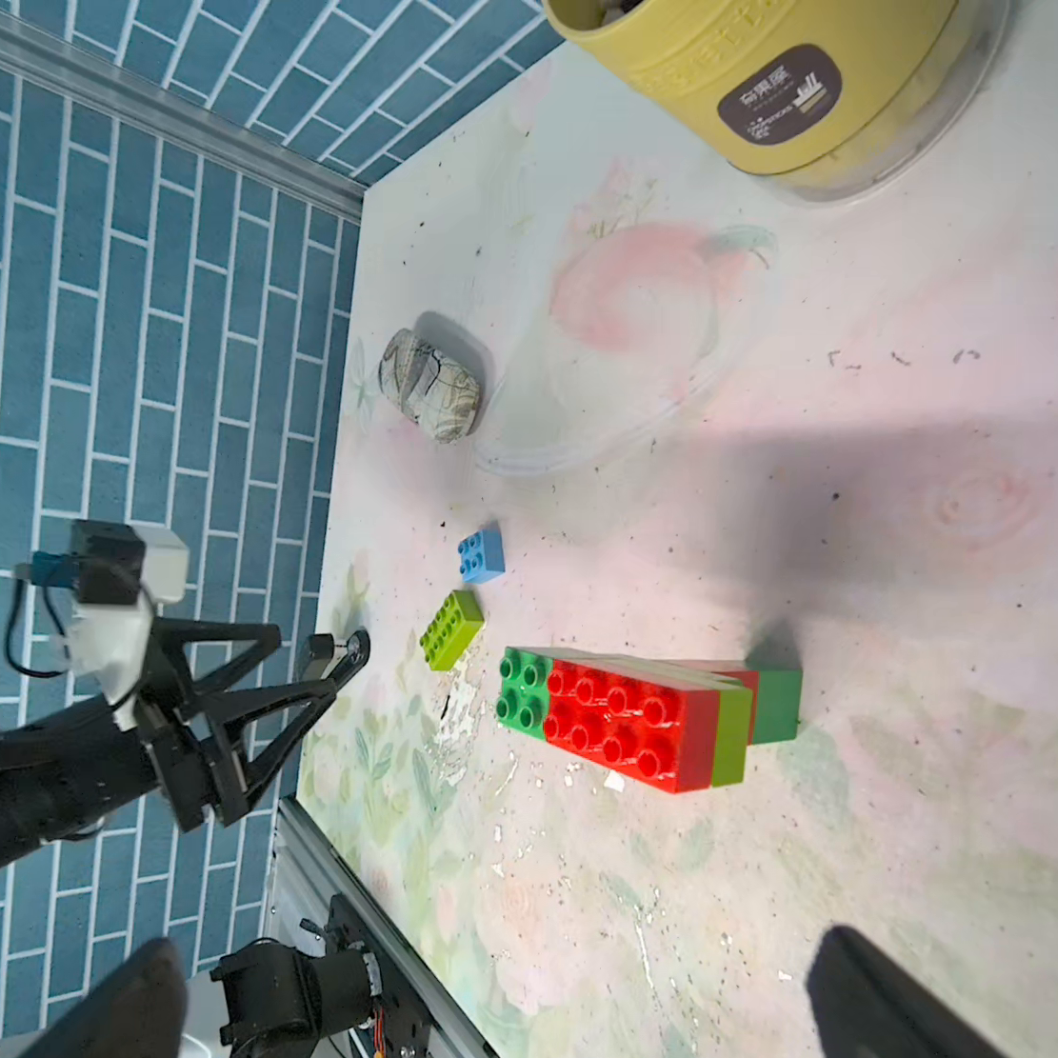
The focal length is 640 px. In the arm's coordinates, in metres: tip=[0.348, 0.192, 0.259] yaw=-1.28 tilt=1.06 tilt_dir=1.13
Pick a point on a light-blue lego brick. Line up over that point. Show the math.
Light-blue lego brick: at (478, 553)
Spot straight below the gripper: (1015, 803)
Offset right in the image ~ -0.319 m
Offset up in the image ~ 0.138 m
Image right, in the arm's axes = (cos(yaw), sin(yaw)) = (cos(-1.28), sin(-1.28)) = (0.287, -0.958)
Image up, in the arm's axes = (-sin(yaw), cos(yaw)) = (0.958, 0.287)
Move = offset right * image right + offset up * image up = -0.319 * (0.287, -0.958) + 0.138 * (0.958, 0.287) = (0.041, 0.345) m
New position = tip + move = (0.348, 0.192) + (0.041, 0.345) = (0.389, 0.537) m
Distance to move = sqrt(0.041**2 + 0.345**2) = 0.347 m
Lined up to begin with (within 0.02 m)? 0.347 >= 0.02, so no
